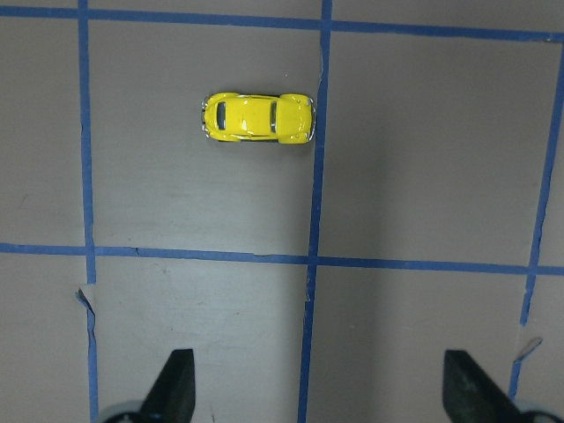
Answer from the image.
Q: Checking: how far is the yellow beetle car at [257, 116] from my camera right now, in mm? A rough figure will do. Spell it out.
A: three hundred eighty-six millimetres
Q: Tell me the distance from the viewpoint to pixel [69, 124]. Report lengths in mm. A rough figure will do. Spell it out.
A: four hundred eighteen millimetres
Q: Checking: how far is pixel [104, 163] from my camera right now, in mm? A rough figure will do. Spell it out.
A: four hundred twenty-five millimetres
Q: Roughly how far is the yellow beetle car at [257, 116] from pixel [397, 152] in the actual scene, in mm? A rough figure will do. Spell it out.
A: one hundred fifty millimetres
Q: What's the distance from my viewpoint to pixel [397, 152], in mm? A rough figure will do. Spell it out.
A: four hundred twenty-five millimetres
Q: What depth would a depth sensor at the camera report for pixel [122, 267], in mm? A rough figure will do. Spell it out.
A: four hundred forty-four millimetres
